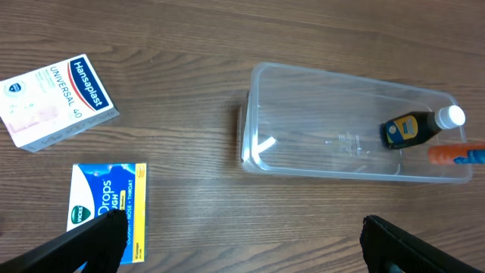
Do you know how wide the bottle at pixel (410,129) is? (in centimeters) 4 cm
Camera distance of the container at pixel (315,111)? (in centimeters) 41 cm
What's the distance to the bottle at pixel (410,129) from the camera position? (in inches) 15 in
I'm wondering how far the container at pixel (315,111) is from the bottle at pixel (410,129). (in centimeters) 14 cm
